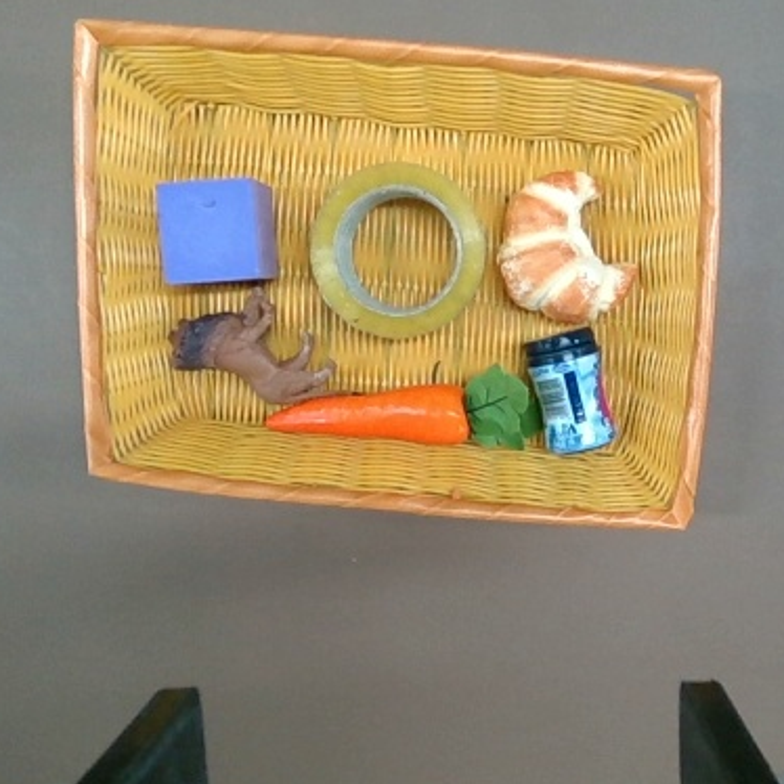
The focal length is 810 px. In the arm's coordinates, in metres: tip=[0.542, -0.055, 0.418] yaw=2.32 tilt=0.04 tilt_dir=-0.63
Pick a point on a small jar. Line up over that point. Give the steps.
Small jar: at (564, 361)
Spot straight below the gripper: (495, 422)
Offset right in the picture ≈ 0.045 m
Offset up in the picture ≈ 0.040 m
Picture right, in the arm's axes = (cos(yaw), sin(yaw)) = (cos(2.32), sin(2.32)) = (-0.681, 0.732)
Picture up, in the arm's axes = (-sin(yaw), cos(yaw)) = (-0.732, -0.681)
Move = offset right * picture right + offset up * picture up = 0.045 * (-0.681, 0.732) + 0.040 * (-0.732, -0.681) = (-0.060, 0.006) m
Goal = tip + move = (0.542, -0.055) + (-0.060, 0.006) = (0.482, -0.049) m
Distance to move = sqrt((-0.060)^2 + 0.006^2) = 0.060 m
Lined up already (within 0.02 m)? 0.060 >= 0.02, so no
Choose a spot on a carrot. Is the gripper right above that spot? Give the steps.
Carrot: at (424, 414)
Spot straight below the gripper: (495, 422)
Offset right in the picture ≈ -0.048 m
Offset up in the picture ≈ 0.005 m
Picture right, in the arm's axes = (cos(yaw), sin(yaw)) = (cos(2.32), sin(2.32)) = (-0.681, 0.732)
Picture up, in the arm's axes = (-sin(yaw), cos(yaw)) = (-0.732, -0.681)
Move = offset right * picture right + offset up * picture up = -0.048 * (-0.681, 0.732) + 0.005 * (-0.732, -0.681) = (0.029, -0.039) m
Goal = tip + move = (0.542, -0.055) + (0.029, -0.039) = (0.571, -0.094) m
Distance to move = sqrt(0.029^2 + (-0.039)^2) = 0.049 m
Lined up (within 0.02 m)? 0.049 >= 0.02, so no
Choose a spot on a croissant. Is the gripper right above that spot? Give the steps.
Croissant: at (556, 273)
Spot straight below the gripper: (495, 422)
Offset right in the picture ≈ 0.040 m
Offset up in the picture ≈ 0.096 m
Picture right, in the arm's axes = (cos(yaw), sin(yaw)) = (cos(2.32), sin(2.32)) = (-0.681, 0.732)
Picture up, in the arm's axes = (-sin(yaw), cos(yaw)) = (-0.732, -0.681)
Move = offset right * picture right + offset up * picture up = 0.040 * (-0.681, 0.732) + 0.096 * (-0.732, -0.681) = (-0.098, -0.036) m
Goal = tip + move = (0.542, -0.055) + (-0.098, -0.036) = (0.444, -0.091) m
Distance to move = sqrt((-0.098)^2 + (-0.036)^2) = 0.104 m
Lined up (within 0.02 m)? 0.104 >= 0.02, so no
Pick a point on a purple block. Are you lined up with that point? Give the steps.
Purple block: at (214, 221)
Spot straight below the gripper: (495, 422)
Offset right in the picture ≈ -0.170 m
Offset up in the picture ≈ 0.131 m
Picture right, in the arm's axes = (cos(yaw), sin(yaw)) = (cos(2.32), sin(2.32)) = (-0.681, 0.732)
Picture up, in the arm's axes = (-sin(yaw), cos(yaw)) = (-0.732, -0.681)
Move = offset right * picture right + offset up * picture up = -0.170 * (-0.681, 0.732) + 0.131 * (-0.732, -0.681) = (0.020, -0.214) m
Goal = tip + move = (0.542, -0.055) + (0.020, -0.214) = (0.562, -0.269) m
Distance to move = sqrt(0.020^2 + (-0.214)^2) = 0.215 m
Lined up (within 0.02 m)? 0.215 >= 0.02, so no
